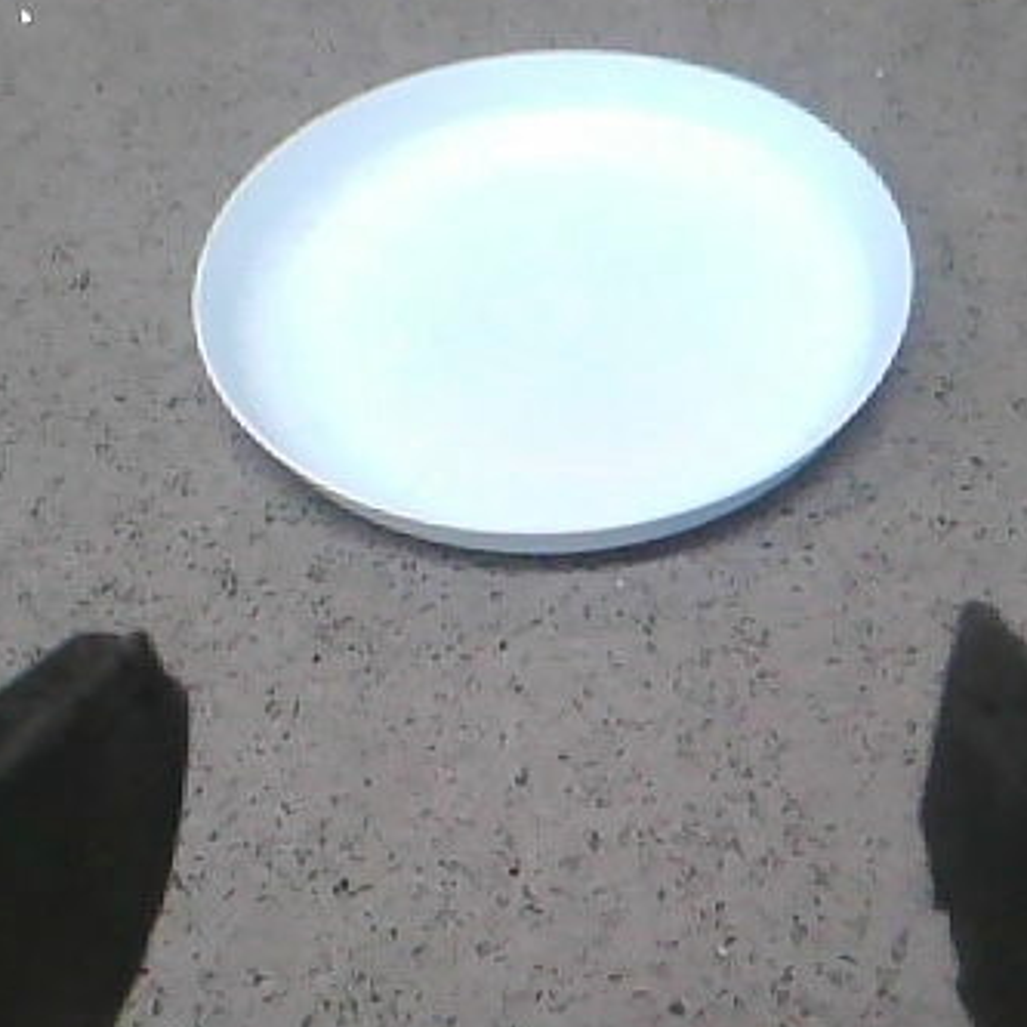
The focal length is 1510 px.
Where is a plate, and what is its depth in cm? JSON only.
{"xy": [547, 300], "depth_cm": 40.7}
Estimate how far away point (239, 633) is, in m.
0.338
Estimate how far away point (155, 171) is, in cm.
45.7
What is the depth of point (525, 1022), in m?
0.275
